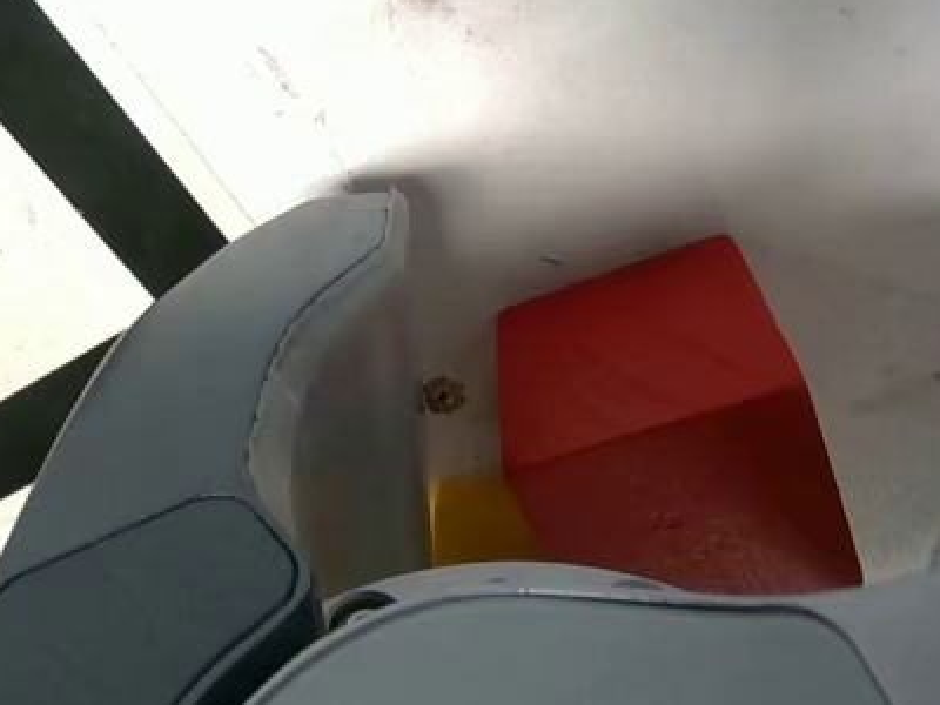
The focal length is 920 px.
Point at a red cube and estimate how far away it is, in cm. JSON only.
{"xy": [663, 414], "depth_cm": 11.6}
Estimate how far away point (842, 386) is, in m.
0.159
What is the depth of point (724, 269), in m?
0.136
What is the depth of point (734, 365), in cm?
11.8
